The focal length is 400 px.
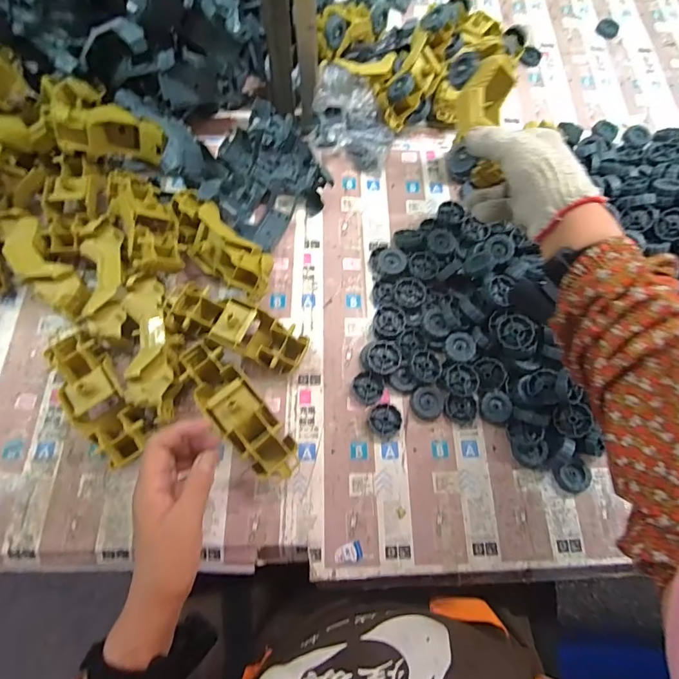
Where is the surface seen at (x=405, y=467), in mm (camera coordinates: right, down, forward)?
(76, 147, 466)

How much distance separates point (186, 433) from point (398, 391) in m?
0.25

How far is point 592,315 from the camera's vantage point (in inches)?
12.63

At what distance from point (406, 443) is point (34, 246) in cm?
51.9

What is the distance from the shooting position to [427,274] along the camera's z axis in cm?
53.2

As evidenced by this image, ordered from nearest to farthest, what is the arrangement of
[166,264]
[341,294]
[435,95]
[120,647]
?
[120,647] → [166,264] → [341,294] → [435,95]

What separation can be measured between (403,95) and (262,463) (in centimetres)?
52.7

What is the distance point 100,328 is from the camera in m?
0.46

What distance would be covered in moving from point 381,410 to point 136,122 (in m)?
0.50

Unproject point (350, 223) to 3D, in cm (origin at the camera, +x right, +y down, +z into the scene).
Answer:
(1.5, -16.6, 57.6)

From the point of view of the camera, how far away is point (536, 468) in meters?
0.47

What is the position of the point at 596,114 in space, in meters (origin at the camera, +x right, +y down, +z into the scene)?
(0.431, -0.377, 0.679)

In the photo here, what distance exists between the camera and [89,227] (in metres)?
0.51

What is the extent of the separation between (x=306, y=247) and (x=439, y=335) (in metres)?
0.22

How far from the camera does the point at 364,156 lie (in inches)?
23.34

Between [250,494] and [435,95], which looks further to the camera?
[435,95]

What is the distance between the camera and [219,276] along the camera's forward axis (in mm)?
517

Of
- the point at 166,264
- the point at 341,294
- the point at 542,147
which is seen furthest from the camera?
the point at 341,294

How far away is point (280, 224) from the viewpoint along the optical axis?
566 mm

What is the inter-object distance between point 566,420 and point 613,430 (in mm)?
170

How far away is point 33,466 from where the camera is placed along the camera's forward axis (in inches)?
17.94

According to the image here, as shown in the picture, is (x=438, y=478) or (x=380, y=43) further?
(x=380, y=43)

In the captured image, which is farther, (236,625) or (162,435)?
(236,625)
